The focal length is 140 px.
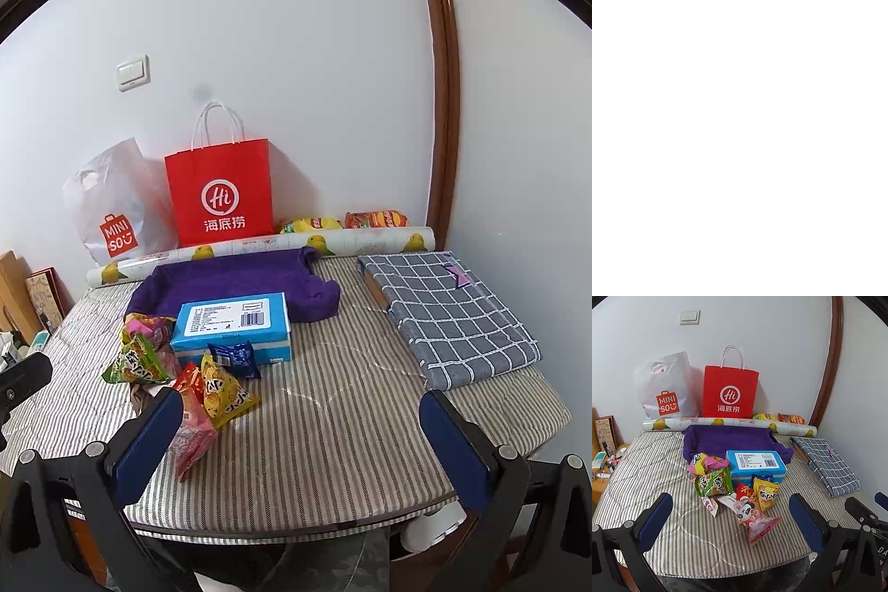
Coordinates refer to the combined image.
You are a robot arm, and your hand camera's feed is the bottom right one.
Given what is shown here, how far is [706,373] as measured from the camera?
49.7cm

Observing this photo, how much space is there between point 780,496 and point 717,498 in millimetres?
168

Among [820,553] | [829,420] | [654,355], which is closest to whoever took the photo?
[820,553]

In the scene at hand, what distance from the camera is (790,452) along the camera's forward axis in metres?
0.464

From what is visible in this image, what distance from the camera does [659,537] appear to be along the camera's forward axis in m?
0.195

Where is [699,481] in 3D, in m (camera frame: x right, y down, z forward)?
(-0.084, 0.078, 0.279)

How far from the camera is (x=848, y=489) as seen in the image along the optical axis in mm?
366

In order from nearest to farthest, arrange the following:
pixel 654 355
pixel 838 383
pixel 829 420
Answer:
pixel 654 355
pixel 838 383
pixel 829 420

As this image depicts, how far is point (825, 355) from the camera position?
60.6 centimetres

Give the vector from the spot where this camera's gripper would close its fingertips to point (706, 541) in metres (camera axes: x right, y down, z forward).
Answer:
(-0.056, 0.143, 0.091)

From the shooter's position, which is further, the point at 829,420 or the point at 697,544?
the point at 829,420

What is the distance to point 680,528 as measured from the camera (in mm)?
228

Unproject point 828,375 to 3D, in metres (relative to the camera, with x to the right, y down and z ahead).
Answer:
(0.543, -0.426, 0.651)

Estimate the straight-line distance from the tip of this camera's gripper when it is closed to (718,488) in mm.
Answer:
152

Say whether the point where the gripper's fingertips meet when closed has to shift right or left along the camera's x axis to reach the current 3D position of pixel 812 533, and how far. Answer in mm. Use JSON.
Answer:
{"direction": "right", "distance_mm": 56}

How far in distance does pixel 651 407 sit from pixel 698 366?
28.3 cm

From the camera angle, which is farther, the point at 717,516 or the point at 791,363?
the point at 791,363

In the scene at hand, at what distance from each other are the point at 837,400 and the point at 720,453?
2.406 feet

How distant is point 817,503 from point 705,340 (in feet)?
2.496

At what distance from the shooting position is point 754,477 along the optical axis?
31.9 centimetres

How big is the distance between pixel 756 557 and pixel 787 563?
74mm

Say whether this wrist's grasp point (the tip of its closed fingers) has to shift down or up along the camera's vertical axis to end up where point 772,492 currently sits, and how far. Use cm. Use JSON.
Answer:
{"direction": "down", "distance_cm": 5.3}

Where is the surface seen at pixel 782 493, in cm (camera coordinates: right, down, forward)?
(11.8, 13.3, 35.6)

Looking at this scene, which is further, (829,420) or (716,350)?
(829,420)

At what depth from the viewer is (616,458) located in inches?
21.72

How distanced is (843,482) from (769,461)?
32.9cm

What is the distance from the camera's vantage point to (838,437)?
0.667 m
